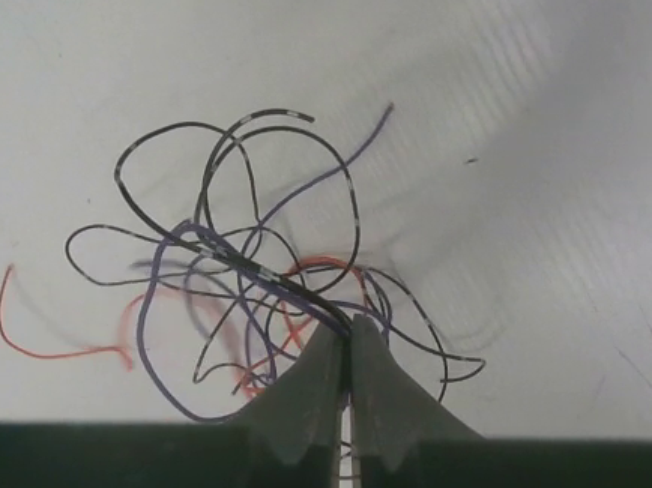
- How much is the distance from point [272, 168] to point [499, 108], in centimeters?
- Straight-line distance, point [272, 168] to point [499, 108]: 10.4 centimeters.
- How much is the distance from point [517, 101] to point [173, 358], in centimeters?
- Straight-line distance, point [517, 101] to point [173, 358]: 24.8 centimeters.
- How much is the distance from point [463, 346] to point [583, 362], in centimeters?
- Straight-line distance, point [463, 346] to point [583, 362]: 5.1 centimeters.
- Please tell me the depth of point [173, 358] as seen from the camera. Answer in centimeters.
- Looking through the camera, point [173, 358] is about 35.4 centimeters away.
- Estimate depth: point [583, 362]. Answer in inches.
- The z-distance from the camera to point [583, 362] is 9.3 inches.
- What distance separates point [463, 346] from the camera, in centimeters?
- Point [463, 346] is at a depth of 25.9 centimeters.
